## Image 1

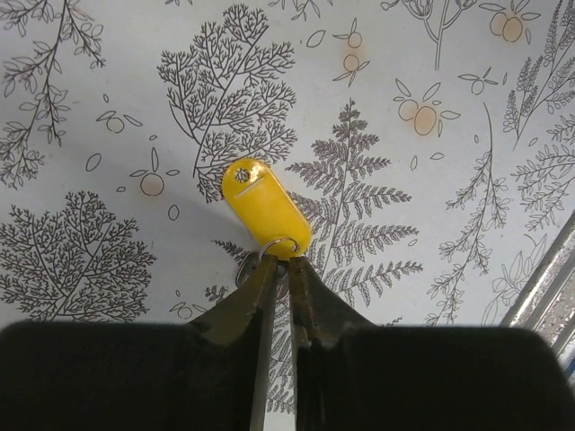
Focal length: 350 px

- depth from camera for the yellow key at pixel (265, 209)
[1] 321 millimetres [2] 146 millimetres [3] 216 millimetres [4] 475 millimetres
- 2
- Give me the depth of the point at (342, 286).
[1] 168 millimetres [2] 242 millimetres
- 1
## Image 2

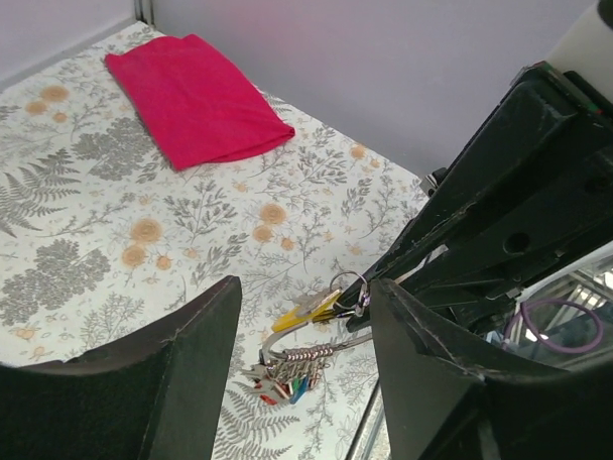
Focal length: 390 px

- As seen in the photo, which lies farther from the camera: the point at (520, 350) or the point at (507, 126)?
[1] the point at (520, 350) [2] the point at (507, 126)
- 1
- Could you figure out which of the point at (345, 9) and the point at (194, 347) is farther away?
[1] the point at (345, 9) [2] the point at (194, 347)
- 1
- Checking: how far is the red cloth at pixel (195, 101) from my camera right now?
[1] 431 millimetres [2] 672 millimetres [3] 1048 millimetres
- 2
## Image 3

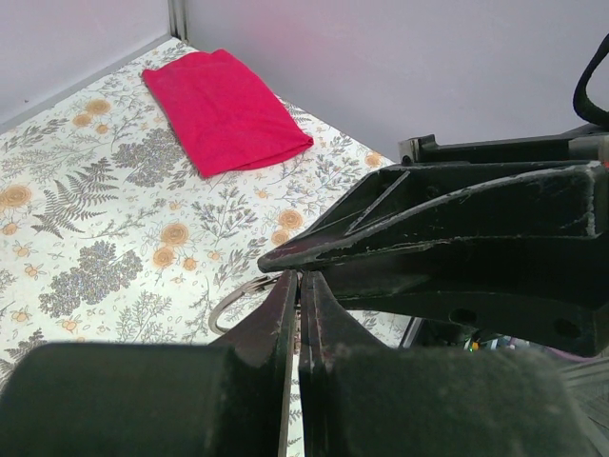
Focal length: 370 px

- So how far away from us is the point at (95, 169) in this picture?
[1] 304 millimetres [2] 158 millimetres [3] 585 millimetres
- 3
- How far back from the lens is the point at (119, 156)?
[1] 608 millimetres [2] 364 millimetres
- 1
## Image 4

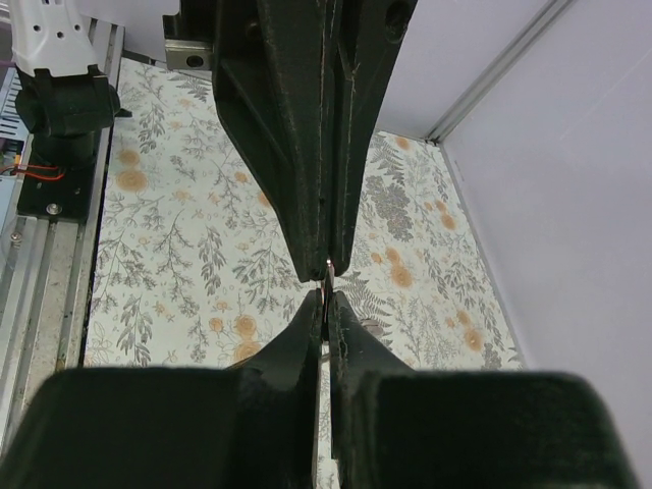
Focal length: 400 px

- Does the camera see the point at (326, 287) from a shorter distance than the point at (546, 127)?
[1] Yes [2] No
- 1
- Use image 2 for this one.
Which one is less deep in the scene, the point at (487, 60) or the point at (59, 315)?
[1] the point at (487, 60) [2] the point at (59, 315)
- 2
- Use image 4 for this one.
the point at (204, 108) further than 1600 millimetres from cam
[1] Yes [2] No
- 2
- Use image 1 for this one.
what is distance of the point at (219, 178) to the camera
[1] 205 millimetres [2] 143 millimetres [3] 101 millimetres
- 2
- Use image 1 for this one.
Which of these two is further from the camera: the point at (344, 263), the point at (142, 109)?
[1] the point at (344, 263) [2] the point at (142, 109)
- 1
